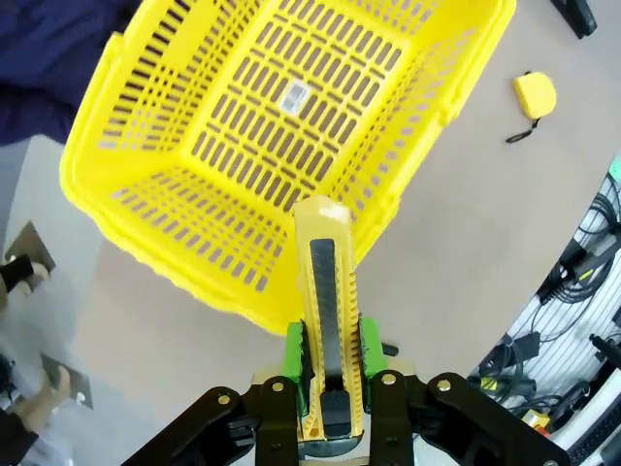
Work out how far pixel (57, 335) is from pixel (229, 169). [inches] around 73.8 in
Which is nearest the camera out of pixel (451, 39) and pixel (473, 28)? pixel (473, 28)
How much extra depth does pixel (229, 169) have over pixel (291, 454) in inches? around 14.0 in
